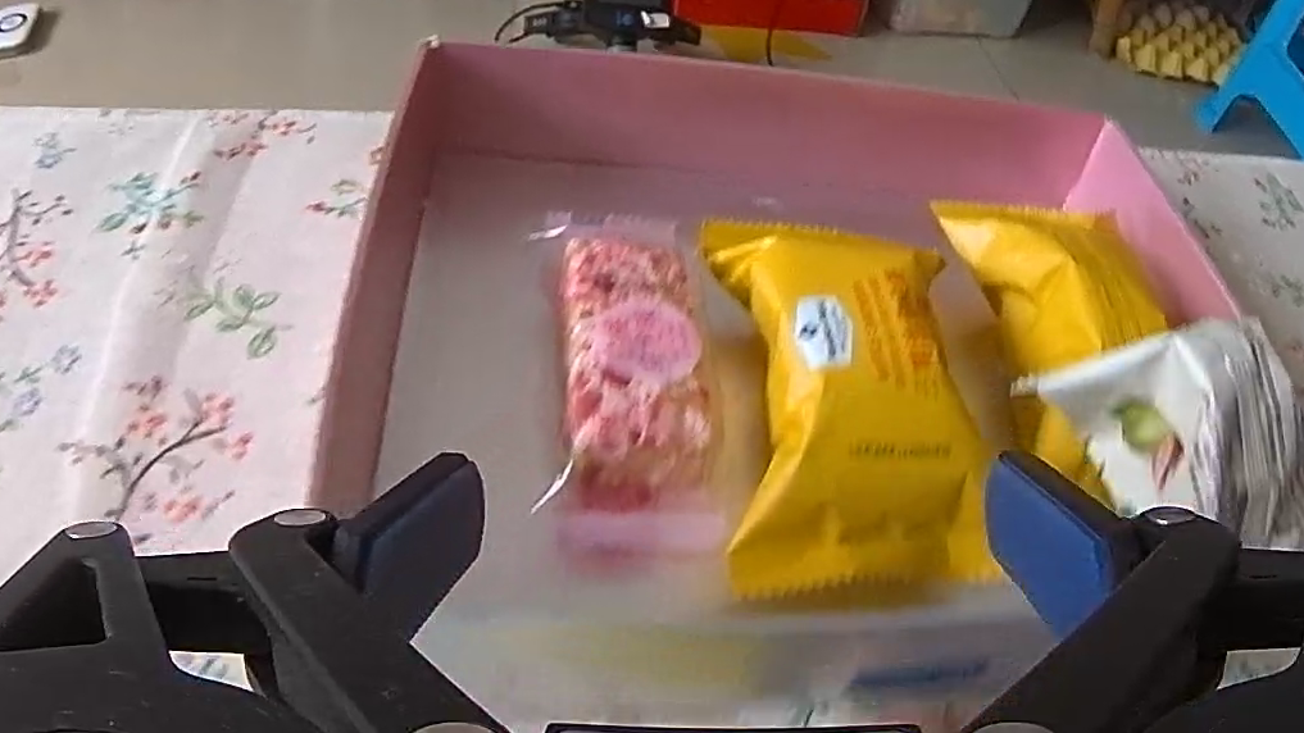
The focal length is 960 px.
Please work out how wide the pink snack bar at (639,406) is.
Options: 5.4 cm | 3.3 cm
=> 3.3 cm
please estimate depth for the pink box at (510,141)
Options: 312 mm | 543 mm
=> 312 mm
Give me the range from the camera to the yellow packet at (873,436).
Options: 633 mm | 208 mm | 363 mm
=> 208 mm
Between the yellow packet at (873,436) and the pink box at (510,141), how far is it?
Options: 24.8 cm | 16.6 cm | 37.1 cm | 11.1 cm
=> 16.6 cm
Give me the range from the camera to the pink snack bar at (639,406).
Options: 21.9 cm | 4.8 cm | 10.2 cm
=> 21.9 cm
